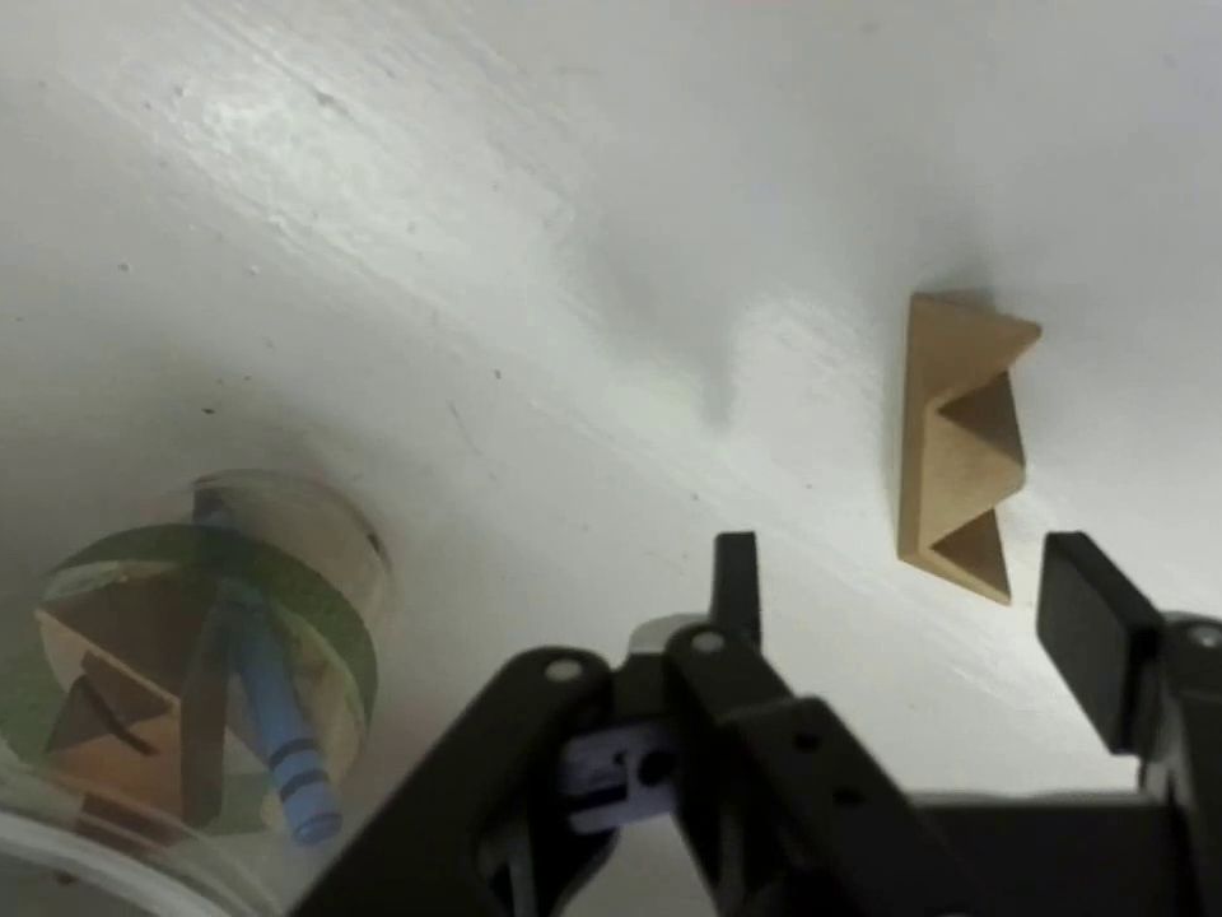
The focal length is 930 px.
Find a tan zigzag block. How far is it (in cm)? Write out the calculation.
Pixel: (954, 446)
Endpoints: (946, 580), (976, 295)
Size in the image = √((976 − 946)² + (580 − 295)²) = 287 px
True size ≈ 6.1 cm
Distance from the camera = focal length × true size / size in the image = 930 × 6.1 / 287 = 19.8 cm
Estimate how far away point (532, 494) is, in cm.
20.6
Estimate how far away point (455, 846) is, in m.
0.088
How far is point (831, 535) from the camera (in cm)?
21.5
